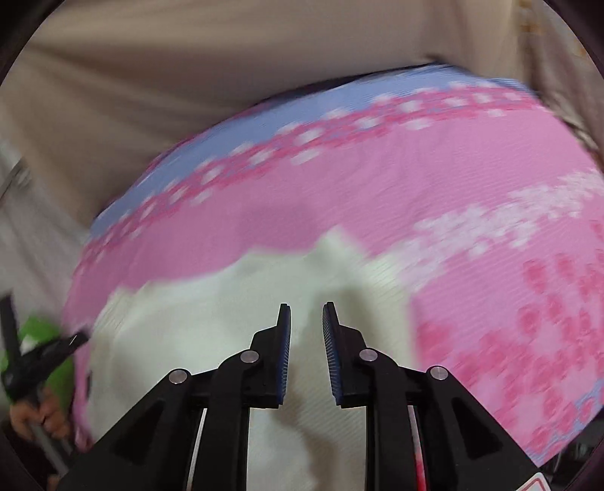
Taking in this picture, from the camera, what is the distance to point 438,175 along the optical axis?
24.9 cm

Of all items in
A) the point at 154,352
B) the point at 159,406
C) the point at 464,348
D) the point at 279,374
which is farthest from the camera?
the point at 154,352

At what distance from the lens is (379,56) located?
34.8 cm

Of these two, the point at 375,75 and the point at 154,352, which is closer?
the point at 154,352

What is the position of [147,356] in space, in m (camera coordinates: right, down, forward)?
(-0.229, 0.157, 0.269)

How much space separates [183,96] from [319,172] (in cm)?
44.0

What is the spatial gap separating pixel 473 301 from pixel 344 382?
0.584 ft

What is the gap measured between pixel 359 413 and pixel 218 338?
0.17 metres

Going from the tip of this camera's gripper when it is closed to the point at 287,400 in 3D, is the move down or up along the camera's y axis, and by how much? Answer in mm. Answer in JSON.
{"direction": "down", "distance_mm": 100}

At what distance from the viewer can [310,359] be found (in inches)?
7.83

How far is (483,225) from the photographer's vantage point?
0.657ft

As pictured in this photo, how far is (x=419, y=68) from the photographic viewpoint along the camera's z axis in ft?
1.26

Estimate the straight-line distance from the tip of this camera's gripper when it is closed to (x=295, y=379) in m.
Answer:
0.10

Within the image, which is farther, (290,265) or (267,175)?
(267,175)

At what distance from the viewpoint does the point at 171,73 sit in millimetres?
360

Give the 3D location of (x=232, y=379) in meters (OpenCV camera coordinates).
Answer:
(-0.022, 0.041, 0.065)

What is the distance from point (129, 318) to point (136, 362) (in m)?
0.08

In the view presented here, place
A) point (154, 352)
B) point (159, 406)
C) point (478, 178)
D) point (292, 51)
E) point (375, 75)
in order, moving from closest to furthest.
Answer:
point (159, 406)
point (478, 178)
point (154, 352)
point (292, 51)
point (375, 75)

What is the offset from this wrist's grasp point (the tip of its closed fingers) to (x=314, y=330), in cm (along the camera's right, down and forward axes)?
(1.0, 3.8, 8.3)

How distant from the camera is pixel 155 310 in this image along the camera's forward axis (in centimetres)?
30.3

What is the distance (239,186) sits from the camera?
1.206 feet

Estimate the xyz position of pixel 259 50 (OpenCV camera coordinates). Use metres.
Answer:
(-0.084, -0.398, 0.337)

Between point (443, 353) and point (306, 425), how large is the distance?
13.6cm

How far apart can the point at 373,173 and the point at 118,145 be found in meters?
0.73

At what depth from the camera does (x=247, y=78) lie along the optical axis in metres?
0.41

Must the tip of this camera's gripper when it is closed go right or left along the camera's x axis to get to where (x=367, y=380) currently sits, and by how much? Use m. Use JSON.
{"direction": "right", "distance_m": 0.021}

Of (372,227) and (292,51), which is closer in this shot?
(372,227)
